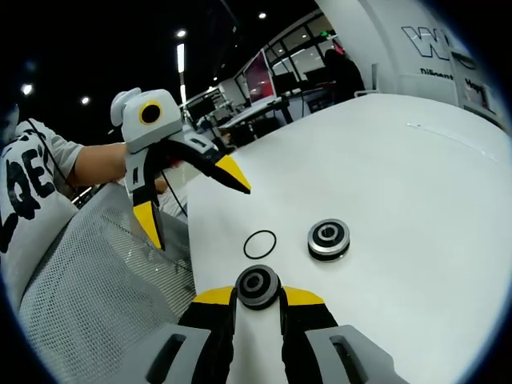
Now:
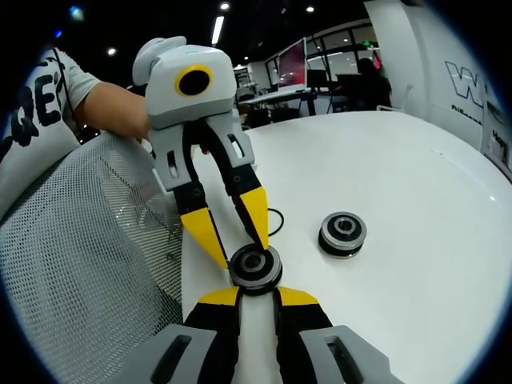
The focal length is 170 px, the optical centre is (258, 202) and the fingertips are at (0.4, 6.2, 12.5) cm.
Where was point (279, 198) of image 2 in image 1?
[269, 218]
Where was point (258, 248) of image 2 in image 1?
[255, 269]
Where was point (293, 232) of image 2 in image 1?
[286, 247]
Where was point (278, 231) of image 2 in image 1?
[272, 250]
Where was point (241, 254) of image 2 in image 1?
[243, 277]
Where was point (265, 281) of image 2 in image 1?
[266, 297]
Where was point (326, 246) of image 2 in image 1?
[315, 255]
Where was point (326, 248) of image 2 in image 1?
[316, 256]
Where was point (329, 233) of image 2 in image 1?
[315, 243]
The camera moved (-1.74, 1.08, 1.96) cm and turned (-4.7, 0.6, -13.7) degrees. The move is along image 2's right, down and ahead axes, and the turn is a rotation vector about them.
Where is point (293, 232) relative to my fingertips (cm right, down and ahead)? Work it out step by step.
Same point in image 1: (286, 247)
Lens distortion: small
Corrected for the turn = (286, 247) rotated by (4.7, -0.6, 13.7) degrees = (274, 237)
Parallax in x = 274 − 293 = -19 px
Pixels from centre = 274 − 258 = 16 px
Depth = (focal length × move right − pixels from centre × move ahead) ÷ parallax = (170 × (-1.74) − 16 × 1.96) ÷ (-19) = (-295.8 − 31.36) ÷ (-19) = -327.16 ÷ (-19) = 17.2 cm
Right of the camera ≈ 3.7 cm
Down from the camera ≈ 3.1 cm
From the fingertips = (right, down, depth) − fingertips = (3.7, 3.1, 17.2) − (0.4, 6.2, 12.5) = (3.3, -3.1, 4.7) cm
Would closing now pinch that exact spot? no
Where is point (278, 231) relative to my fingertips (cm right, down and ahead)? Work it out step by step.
Same point in image 1: (272, 250)
Lens distortion: small
Corrected for the turn = (272, 250) rotated by (4.7, -0.6, 13.7) degrees = (260, 237)
Parallax in x = 260 − 278 = -18 px
Pixels from centre = 260 − 258 = 2 px
Depth = (focal length × move right − pixels from centre × move ahead) ÷ parallax = (170 × (-1.74) − 2 × 1.96) ÷ (-18) = (-295.8 − 3.92) ÷ (-18) = -299.72 ÷ (-18) = 16.7 cm
Right of the camera = (x − centre x) × depth ÷ focal length = (278 − 258) × 16.7 ÷ 170 = 2.0 cm
Down from the camera = (y − centre y) × depth ÷ focal length = (231 − 202) × 16.7 ÷ 170 = 2.8 cm
From the fingertips = (right, down, depth) − fingertips = (2.0, 2.8, 16.7) − (0.4, 6.2, 12.5) = (1.6, -3.4, 4.2) cm
Would closing now pinch that exact spot? no
